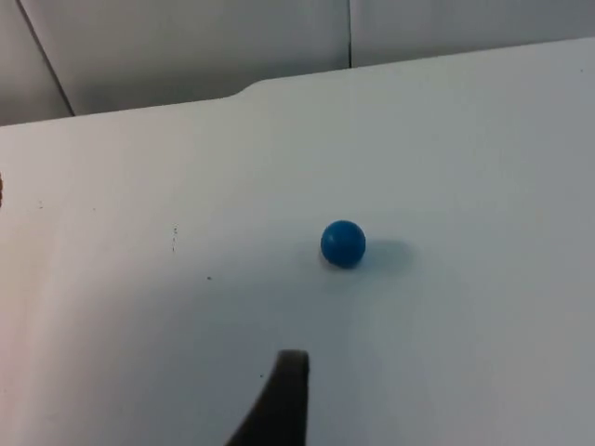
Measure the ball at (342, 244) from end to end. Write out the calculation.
Actual span ≈ 4.3 cm
Endpoints: (336, 265), (350, 221)
Span in pixels = √((350 - 336)² + (265 - 221)²) = 46 px
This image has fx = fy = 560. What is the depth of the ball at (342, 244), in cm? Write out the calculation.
Distance = focal length · actual span / span in pixels = 560 · 4.3 / 46 = 52.3 cm
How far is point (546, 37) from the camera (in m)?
0.772
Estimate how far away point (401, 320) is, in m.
0.492
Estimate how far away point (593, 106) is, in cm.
65.3
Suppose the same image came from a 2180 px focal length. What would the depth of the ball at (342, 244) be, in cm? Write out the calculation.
Distance = focal length · actual span / span in pixels = 2180 · 4.3 / 46 = 203.8 cm
